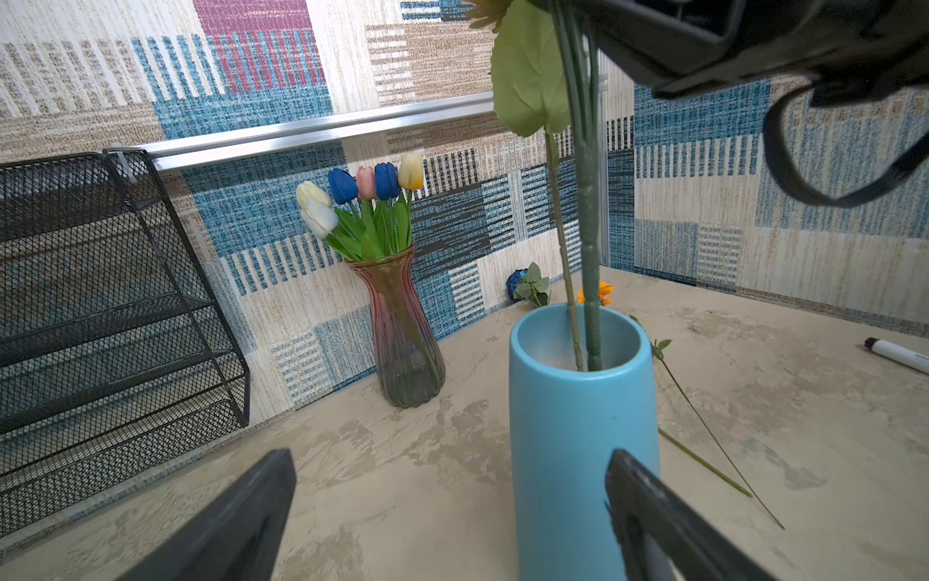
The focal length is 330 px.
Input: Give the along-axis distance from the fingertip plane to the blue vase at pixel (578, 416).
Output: approx. 4.8 cm
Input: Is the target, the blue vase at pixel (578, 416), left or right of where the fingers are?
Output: right
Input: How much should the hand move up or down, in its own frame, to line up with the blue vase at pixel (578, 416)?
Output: 3.4 cm down
